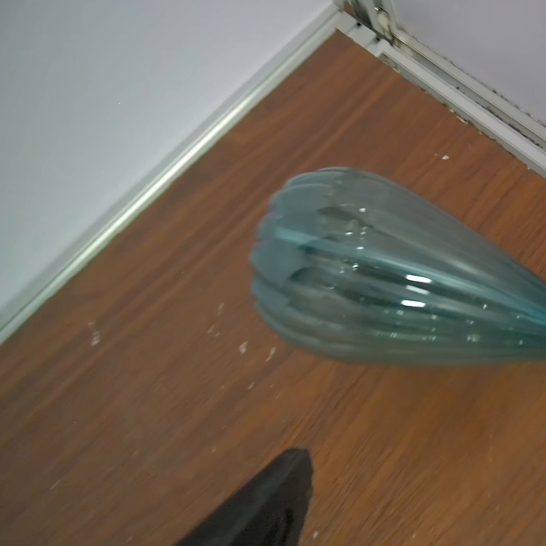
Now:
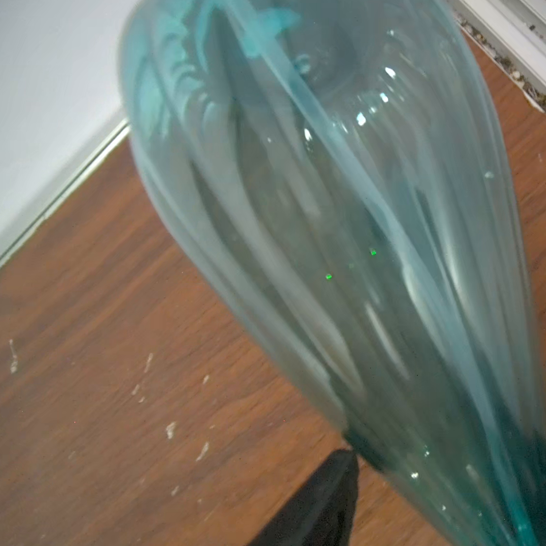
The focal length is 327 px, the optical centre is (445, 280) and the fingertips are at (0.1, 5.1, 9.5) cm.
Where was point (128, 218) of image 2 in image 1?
[192, 221]
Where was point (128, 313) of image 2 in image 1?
[200, 281]
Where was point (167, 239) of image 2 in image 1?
[226, 229]
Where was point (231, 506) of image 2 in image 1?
[296, 382]
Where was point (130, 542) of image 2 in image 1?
[216, 432]
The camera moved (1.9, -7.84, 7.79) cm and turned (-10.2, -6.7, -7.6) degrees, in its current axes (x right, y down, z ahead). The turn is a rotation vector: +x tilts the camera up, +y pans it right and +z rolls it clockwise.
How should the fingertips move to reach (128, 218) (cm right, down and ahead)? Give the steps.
Same point in image 1: (192, 221)
Lens distortion: small
Corrected for the turn = (192, 221) rotated by (10.2, 6.7, 7.6) degrees = (250, 135)
Parallax in x = 250 - 128 = 122 px
Pixels from centre = 250 - 445 = -195 px
Depth = (focal length × move right - pixels from centre × move ahead) / parallax = (327 × 1.9 - (-195) × 7.79) / 122 = (621.3 - (-1519.05)) / 122 = 2140.35 / 122 = 17.5 cm
Right of the camera ≈ -17.1 cm
Down from the camera ≈ -3.1 cm
Offset = (right, down, depth) - fingertips = (-17.1, -3.1, 17.5) - (0.1, 5.1, 9.5) = (-17.2, -8.2, 8.0) cm
Is that point where the fingertips would close? no
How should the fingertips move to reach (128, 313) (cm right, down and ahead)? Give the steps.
Same point in image 1: (200, 281)
Lens distortion: small
Corrected for the turn = (200, 281) rotated by (10.2, 6.7, 7.6) degrees = (256, 196)
Parallax in x = 256 - 128 = 128 px
Pixels from centre = 256 - 445 = -189 px
Depth = (focal length × move right - pixels from centre × move ahead) / parallax = (327 × 1.9 - (-189) × 7.79) / 128 = (621.3 - (-1472.31)) / 128 = 2093.61 / 128 = 16.4 cm
Right of the camera ≈ -16.0 cm
Down from the camera ≈ 1.5 cm
Offset = (right, down, depth) - fingertips = (-16.0, 1.5, 16.4) - (0.1, 5.1, 9.5) = (-16.1, -3.6, 6.9) cm
Is that point where the fingertips would close? no
